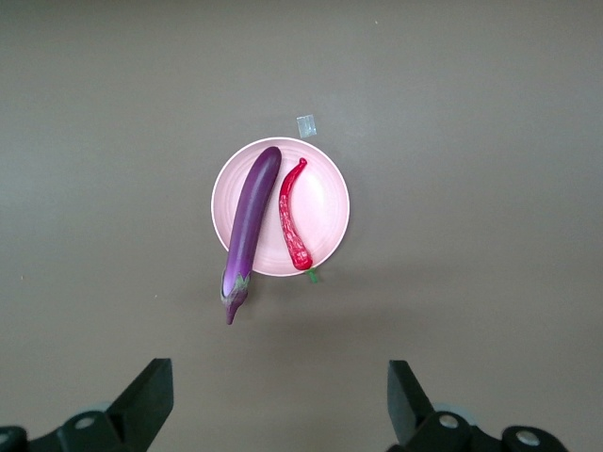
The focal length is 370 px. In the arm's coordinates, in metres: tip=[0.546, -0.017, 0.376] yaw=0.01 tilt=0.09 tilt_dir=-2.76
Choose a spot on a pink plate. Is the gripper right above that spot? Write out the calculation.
Pink plate: at (318, 195)
Where the gripper would land: (318, 242)
Gap right in the picture ≈ 0.001 m
Gap up in the picture ≈ 0.068 m
Picture right, in the arm's axes = (cos(yaw), sin(yaw)) = (cos(0.01), sin(0.01)) = (1.000, 0.010)
Picture up, in the arm's axes = (-sin(yaw), cos(yaw)) = (-0.010, 1.000)
Move = gap right × picture right + gap up × picture up = 0.001 × (1.000, 0.010) + 0.068 × (-0.010, 1.000) = (0.000, 0.068) m
New position = tip + move = (0.546, -0.017) + (0.000, 0.068) = (0.546, 0.051) m
Length of the move = √(0.000² + 0.068²) = 0.068 m
Lined up (within 0.02 m)? 0.068 ≥ 0.02, so no
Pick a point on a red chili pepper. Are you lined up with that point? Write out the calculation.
Red chili pepper: at (300, 254)
Where the gripper would land: (318, 242)
Gap right in the picture ≈ -0.025 m
Gap up in the picture ≈ -0.014 m
Picture right, in the arm's axes = (cos(yaw), sin(yaw)) = (cos(0.01), sin(0.01)) = (1.000, 0.010)
Picture up, in the arm's axes = (-sin(yaw), cos(yaw)) = (-0.010, 1.000)
Move = gap right × picture right + gap up × picture up = -0.025 × (1.000, 0.010) + (-0.014) × (-0.010, 1.000) = (-0.025, -0.014) m
New position = tip + move = (0.546, -0.017) + (-0.025, -0.014) = (0.521, -0.031) m
Length of the move = √((-0.025)² + (-0.014)²) = 0.029 m
Lined up (within 0.02 m)? 0.029 ≥ 0.02, so no
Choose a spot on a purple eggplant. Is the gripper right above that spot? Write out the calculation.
Purple eggplant: at (260, 179)
Where the gripper would land: (318, 242)
Gap right in the picture ≈ -0.077 m
Gap up in the picture ≈ 0.092 m
Picture right, in the arm's axes = (cos(yaw), sin(yaw)) = (cos(0.01), sin(0.01)) = (1.000, 0.010)
Picture up, in the arm's axes = (-sin(yaw), cos(yaw)) = (-0.010, 1.000)
Move = gap right × picture right + gap up × picture up = -0.077 × (1.000, 0.010) + 0.092 × (-0.010, 1.000) = (-0.078, 0.091) m
New position = tip + move = (0.546, -0.017) + (-0.078, 0.091) = (0.468, 0.074) m
Length of the move = √((-0.078)² + 0.091²) = 0.120 m
Lined up (within 0.02 m)? 0.120 ≥ 0.02, so no
